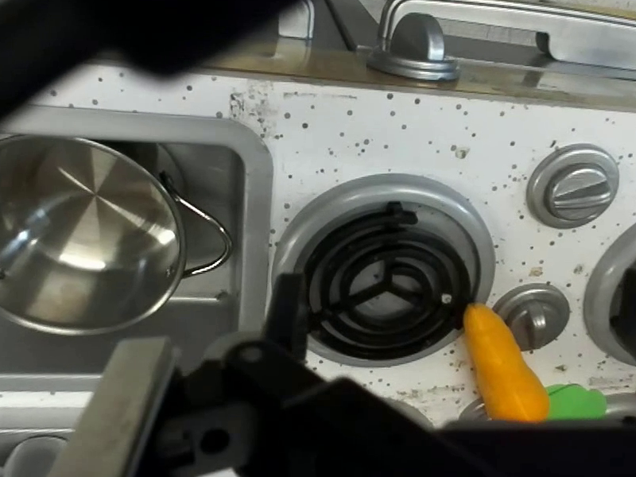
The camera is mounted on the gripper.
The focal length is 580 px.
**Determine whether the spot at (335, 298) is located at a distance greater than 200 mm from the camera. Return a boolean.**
true

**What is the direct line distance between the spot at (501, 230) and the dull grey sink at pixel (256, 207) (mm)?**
The distance is about 139 mm.

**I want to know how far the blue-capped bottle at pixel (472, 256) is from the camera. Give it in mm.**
I don't see a blue-capped bottle.

